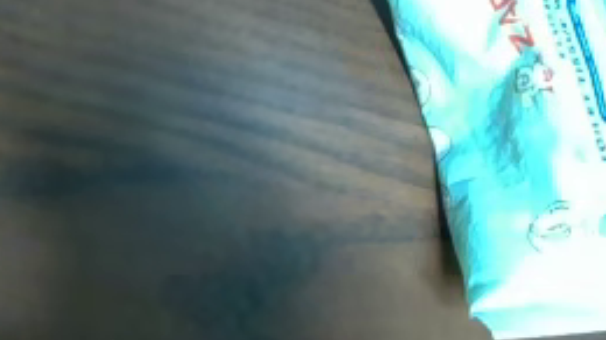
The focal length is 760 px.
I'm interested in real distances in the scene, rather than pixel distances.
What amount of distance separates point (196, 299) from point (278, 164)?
4.4cm

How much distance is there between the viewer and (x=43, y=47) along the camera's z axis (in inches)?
7.56

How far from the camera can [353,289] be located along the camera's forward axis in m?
0.203

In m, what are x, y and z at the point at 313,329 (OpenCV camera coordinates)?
(0.002, 0.041, 0.195)

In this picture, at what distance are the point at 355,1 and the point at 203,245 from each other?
91 millimetres

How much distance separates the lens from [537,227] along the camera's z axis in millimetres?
191

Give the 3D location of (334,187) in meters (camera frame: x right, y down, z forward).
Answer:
(0.008, 0.005, 0.210)

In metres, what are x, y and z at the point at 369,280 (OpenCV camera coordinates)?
(0.017, 0.029, 0.205)

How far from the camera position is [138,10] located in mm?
206

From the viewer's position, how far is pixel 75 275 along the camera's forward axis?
17.7cm

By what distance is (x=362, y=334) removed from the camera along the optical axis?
0.200 m

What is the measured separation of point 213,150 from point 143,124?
20 mm

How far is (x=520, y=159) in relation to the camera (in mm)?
196

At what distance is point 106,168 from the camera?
0.188 meters

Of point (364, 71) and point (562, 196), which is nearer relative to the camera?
point (562, 196)

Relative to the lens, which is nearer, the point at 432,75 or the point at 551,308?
the point at 551,308

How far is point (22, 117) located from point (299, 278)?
82 millimetres

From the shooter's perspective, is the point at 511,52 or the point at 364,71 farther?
the point at 364,71

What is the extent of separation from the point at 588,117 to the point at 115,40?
123 millimetres

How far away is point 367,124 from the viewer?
8.69 inches

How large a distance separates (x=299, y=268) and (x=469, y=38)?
0.075m
